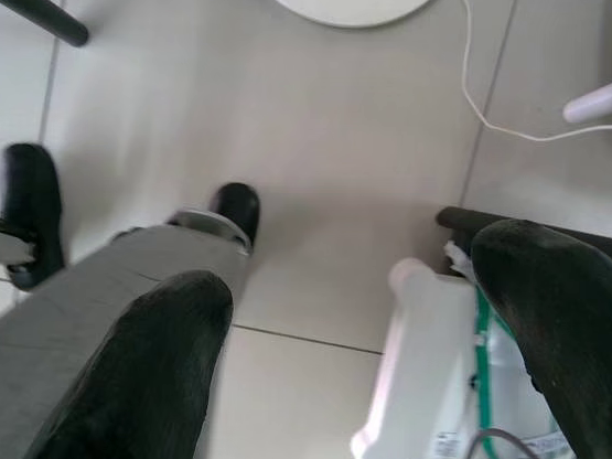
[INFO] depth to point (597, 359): 6.4 cm.
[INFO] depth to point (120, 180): 59.8 cm.
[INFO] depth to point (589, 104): 55.8 cm.
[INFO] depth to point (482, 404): 38.8 cm.
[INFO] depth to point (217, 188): 60.3 cm.
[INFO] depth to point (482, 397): 38.8 cm.
